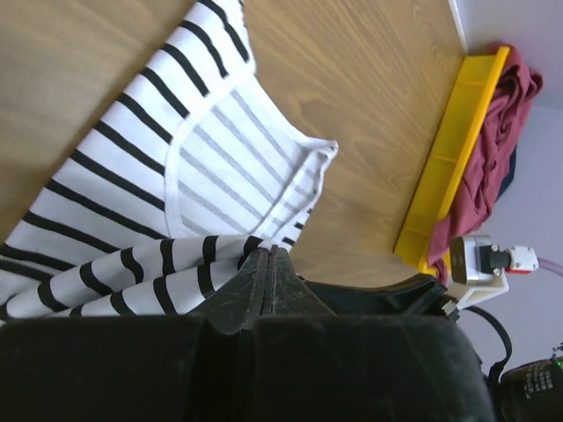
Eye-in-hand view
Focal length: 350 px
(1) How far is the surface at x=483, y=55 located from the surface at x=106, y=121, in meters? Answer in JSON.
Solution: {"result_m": 0.611}
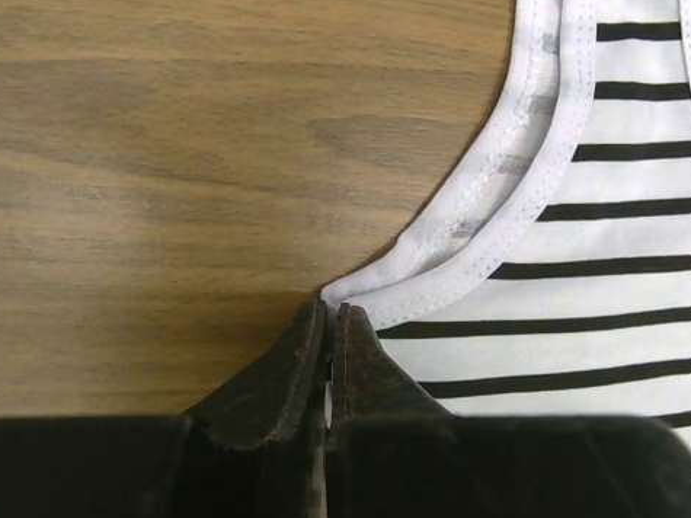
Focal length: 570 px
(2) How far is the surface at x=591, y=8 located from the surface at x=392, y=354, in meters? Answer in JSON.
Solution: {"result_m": 0.115}
